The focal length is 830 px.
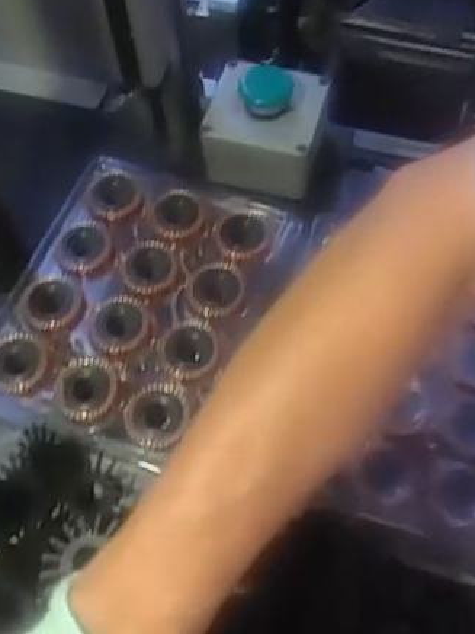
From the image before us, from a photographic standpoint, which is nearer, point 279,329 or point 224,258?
point 279,329

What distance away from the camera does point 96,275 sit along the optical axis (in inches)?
21.70

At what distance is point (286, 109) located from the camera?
0.57 metres

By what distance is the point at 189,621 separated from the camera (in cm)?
33.9

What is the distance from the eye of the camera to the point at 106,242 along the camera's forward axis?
21.34 inches

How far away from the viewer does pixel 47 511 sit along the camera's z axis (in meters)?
0.51

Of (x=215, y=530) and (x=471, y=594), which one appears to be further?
(x=471, y=594)

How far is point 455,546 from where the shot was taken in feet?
1.67

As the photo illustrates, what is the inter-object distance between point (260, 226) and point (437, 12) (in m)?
0.52

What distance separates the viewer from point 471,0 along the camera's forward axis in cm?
91.2

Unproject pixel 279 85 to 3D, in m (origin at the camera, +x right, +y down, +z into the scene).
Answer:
(0.029, -0.162, 0.564)

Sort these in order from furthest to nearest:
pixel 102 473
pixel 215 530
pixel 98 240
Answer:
pixel 98 240, pixel 102 473, pixel 215 530

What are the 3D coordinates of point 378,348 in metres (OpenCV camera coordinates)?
(0.057, 0.012, 0.334)

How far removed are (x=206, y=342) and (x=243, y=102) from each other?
178mm

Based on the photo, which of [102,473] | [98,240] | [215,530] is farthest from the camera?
[98,240]

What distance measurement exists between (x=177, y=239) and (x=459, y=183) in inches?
9.98

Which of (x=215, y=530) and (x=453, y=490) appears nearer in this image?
(x=215, y=530)

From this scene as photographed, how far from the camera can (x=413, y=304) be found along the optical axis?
1.079 feet

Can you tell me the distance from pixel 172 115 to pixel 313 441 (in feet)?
1.18

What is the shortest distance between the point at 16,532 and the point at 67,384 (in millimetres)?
97

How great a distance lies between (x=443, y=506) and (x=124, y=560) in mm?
236

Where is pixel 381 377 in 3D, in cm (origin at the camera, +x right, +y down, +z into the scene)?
(5.9, 2.4, 33.8)

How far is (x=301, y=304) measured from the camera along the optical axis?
1.112 ft
